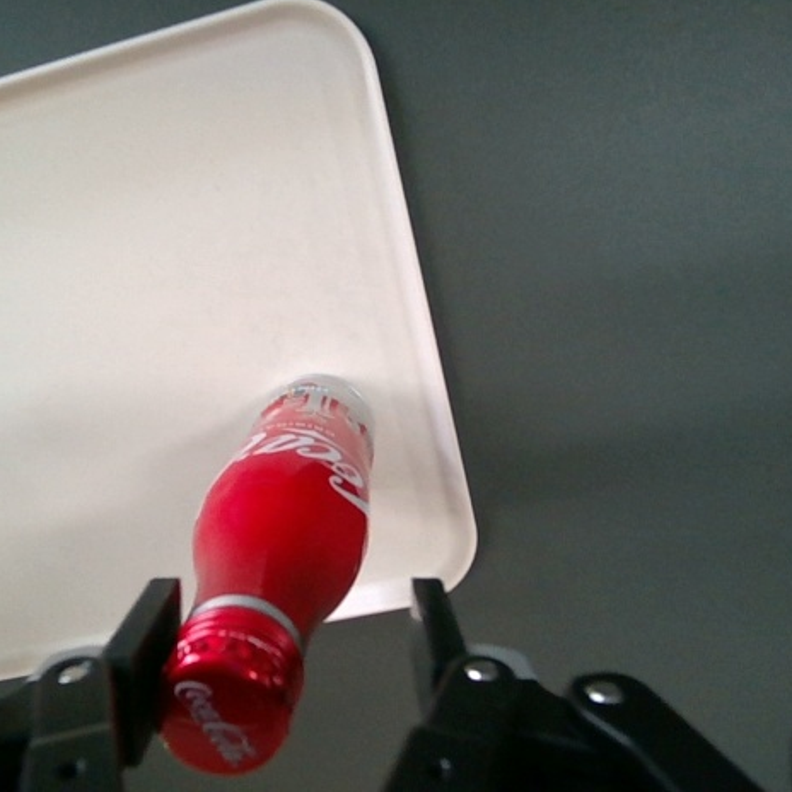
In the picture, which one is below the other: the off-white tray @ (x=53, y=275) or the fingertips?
The fingertips appear below the off-white tray @ (x=53, y=275) in the picture.
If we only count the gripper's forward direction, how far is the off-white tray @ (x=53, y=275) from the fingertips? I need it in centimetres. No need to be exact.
About 14 centimetres, forward only.
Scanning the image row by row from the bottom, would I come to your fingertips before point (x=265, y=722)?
No.
